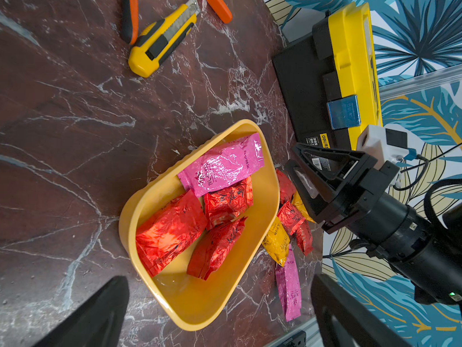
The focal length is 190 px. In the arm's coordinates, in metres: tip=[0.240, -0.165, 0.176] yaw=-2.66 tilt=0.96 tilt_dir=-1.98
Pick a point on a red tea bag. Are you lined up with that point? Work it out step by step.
Red tea bag: at (174, 227)
Where the gripper would land if lowered vertically: (132, 244)
Offset right in the picture ≈ 0.065 m
Offset up in the picture ≈ 0.001 m
Picture right, in the arm's axes = (cos(yaw), sin(yaw)) = (cos(-2.66), sin(-2.66)) = (-0.886, -0.463)
Picture up, in the arm's axes = (-sin(yaw), cos(yaw)) = (0.463, -0.886)
Move = offset right × picture right + offset up × picture up = 0.065 × (-0.886, -0.463) + 0.001 × (0.463, -0.886) = (-0.057, -0.031) m
New position = tip + move = (0.240, -0.165) + (-0.057, -0.031) = (0.183, -0.196) m
Length of the move = √((-0.057)² + (-0.031)²) = 0.065 m
Lined up (within 0.02 m)? 0.065 ≥ 0.02, so no
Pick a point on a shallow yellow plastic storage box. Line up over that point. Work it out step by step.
Shallow yellow plastic storage box: at (192, 299)
Where the gripper would land if lowered vertically: (132, 244)
Offset right in the picture ≈ 0.088 m
Offset up in the picture ≈ -0.083 m
Picture right, in the arm's axes = (cos(yaw), sin(yaw)) = (cos(-2.66), sin(-2.66)) = (-0.886, -0.463)
Picture up, in the arm's axes = (-sin(yaw), cos(yaw)) = (0.463, -0.886)
Move = offset right × picture right + offset up × picture up = 0.088 × (-0.886, -0.463) + (-0.083) × (0.463, -0.886) = (-0.116, 0.033) m
New position = tip + move = (0.240, -0.165) + (-0.116, 0.033) = (0.124, -0.132) m
Length of the move = √((-0.116)² + 0.033²) = 0.121 m
Lined up to begin with (within 0.02 m)? 0.121 ≥ 0.02, so no
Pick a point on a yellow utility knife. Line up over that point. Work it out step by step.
Yellow utility knife: at (163, 35)
Where the gripper would land if lowered vertically: (132, 244)
Offset right in the picture ≈ 0.050 m
Offset up in the picture ≈ 0.221 m
Picture right, in the arm's axes = (cos(yaw), sin(yaw)) = (cos(-2.66), sin(-2.66)) = (-0.886, -0.463)
Picture up, in the arm's axes = (-sin(yaw), cos(yaw)) = (0.463, -0.886)
Move = offset right × picture right + offset up × picture up = 0.050 × (-0.886, -0.463) + 0.221 × (0.463, -0.886) = (0.058, -0.219) m
New position = tip + move = (0.240, -0.165) + (0.058, -0.219) = (0.298, -0.384) m
Length of the move = √(0.058² + (-0.219)²) = 0.227 m
Lined up to begin with (within 0.02 m)? 0.227 ≥ 0.02, so no
